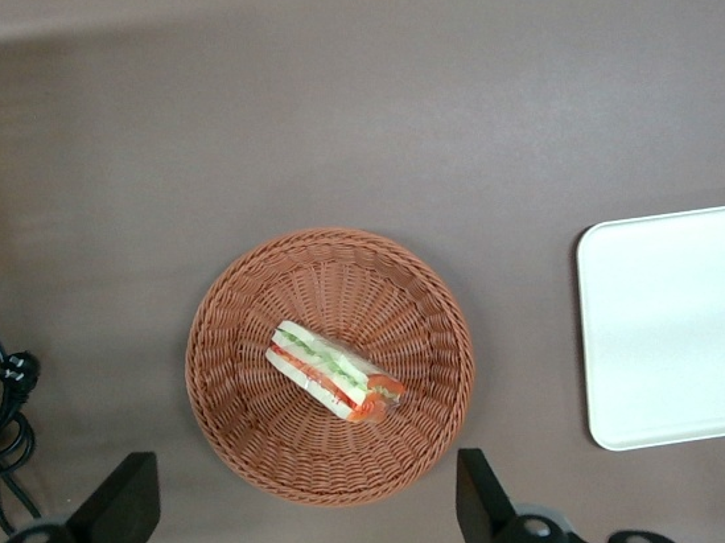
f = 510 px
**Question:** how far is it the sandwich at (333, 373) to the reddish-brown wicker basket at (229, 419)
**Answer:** ~15.3 centimetres

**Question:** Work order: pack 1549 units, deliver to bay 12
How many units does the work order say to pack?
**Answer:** The work order says to pack 1549 units.

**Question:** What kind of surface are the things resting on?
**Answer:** They are on a plain, smooth grey surface.

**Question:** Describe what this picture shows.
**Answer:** A wrapped sandwich sits in a round woven basket, with a white tray to the right, a coiled black cable at the left and dark gripper fingers at the bottom edge.

